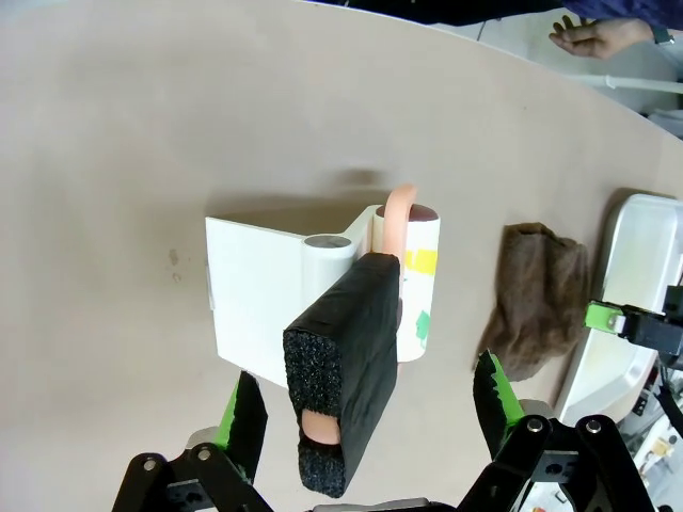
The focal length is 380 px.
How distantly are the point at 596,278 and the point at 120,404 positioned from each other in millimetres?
525

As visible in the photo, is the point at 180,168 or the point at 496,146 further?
the point at 496,146

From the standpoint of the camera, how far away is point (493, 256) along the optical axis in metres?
0.337

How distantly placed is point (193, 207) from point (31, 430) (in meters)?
0.240

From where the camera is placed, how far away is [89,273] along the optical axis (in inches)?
8.37

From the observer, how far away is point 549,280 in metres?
0.367

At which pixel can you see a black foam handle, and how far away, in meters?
(345,368), 0.120 meters

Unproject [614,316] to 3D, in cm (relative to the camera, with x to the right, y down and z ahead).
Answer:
(25.9, 3.9, 31.4)

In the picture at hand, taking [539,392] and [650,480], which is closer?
[539,392]

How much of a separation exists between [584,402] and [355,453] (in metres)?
0.570

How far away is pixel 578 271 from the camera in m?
0.369

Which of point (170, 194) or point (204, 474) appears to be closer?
point (204, 474)

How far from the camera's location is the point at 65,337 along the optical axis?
0.218 metres

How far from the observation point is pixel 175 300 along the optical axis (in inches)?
9.55

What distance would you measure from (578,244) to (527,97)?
0.568ft

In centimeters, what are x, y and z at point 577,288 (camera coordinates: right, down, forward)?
(25.0, 1.3, 37.1)

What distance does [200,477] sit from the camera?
0.276 feet

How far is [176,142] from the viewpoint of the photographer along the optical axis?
209mm
